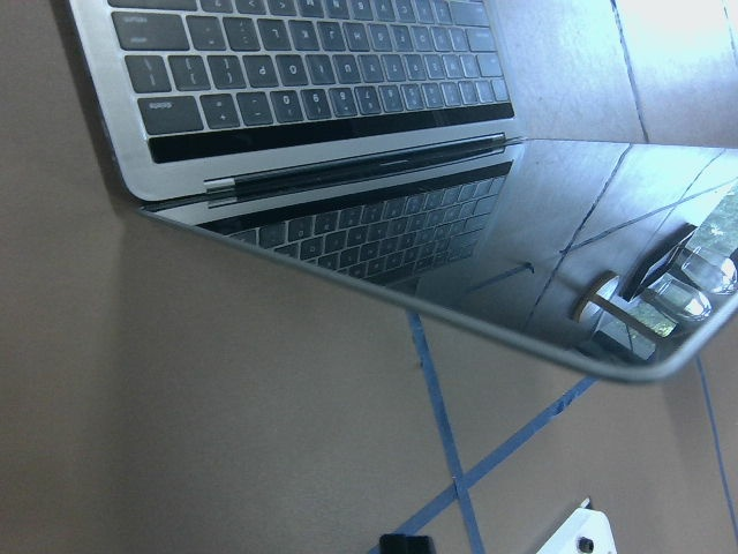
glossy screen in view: Yes
